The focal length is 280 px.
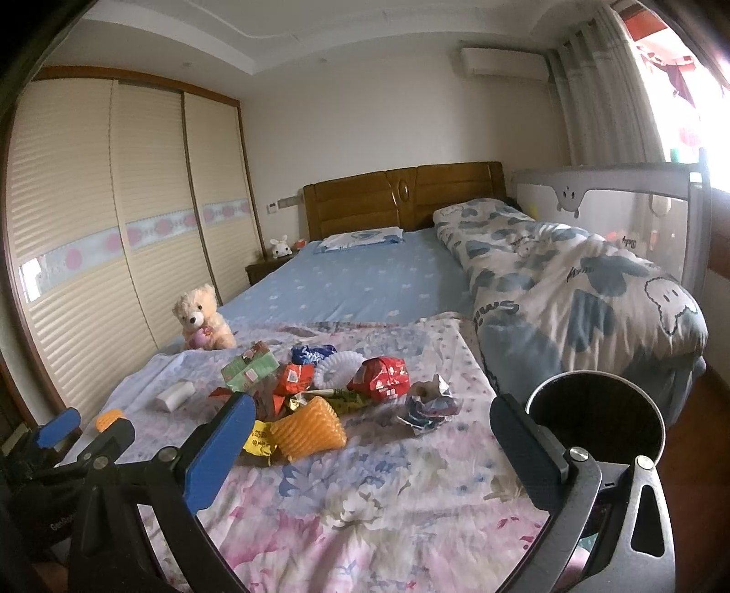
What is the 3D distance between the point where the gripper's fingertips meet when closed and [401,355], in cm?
36.0

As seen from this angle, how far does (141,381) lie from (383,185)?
221.3 centimetres

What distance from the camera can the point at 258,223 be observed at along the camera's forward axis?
2.556 m

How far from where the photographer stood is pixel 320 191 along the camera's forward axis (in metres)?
2.310

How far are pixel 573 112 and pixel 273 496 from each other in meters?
2.856

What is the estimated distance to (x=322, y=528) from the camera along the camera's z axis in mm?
206

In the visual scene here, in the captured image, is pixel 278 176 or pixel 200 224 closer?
pixel 200 224

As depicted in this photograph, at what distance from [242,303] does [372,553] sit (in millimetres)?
1205

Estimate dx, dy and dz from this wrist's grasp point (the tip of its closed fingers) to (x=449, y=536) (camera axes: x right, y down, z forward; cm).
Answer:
(6.7, 15.8, 5.2)

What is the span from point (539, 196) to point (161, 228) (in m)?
2.500

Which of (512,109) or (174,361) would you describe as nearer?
(174,361)

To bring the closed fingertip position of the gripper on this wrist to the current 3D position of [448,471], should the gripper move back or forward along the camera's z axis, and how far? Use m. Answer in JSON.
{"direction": "forward", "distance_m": 0.120}

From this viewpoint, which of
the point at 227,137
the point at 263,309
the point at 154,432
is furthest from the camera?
the point at 227,137

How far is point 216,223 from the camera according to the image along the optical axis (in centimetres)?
197.7

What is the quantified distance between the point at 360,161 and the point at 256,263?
1.360 m

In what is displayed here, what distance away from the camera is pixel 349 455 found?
297mm

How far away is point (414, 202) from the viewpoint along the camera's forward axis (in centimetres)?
221.6

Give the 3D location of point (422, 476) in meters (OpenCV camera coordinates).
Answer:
(0.052, 0.169, 0.251)

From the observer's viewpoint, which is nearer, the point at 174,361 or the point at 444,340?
the point at 444,340

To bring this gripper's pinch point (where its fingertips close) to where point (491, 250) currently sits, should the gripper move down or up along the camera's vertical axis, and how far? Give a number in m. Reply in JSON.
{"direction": "up", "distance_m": 0.275}

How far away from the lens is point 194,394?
1.507 ft

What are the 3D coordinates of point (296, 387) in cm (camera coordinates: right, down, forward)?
(-10.1, 10.0, 36.0)

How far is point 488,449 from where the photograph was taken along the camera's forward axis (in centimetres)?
26.2

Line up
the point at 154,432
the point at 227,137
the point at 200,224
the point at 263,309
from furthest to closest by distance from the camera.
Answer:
the point at 227,137 > the point at 200,224 > the point at 263,309 > the point at 154,432

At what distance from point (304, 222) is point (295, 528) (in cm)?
257.5

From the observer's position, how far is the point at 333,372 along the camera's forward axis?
39.6cm

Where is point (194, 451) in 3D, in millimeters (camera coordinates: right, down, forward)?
(-54, 42, 65)
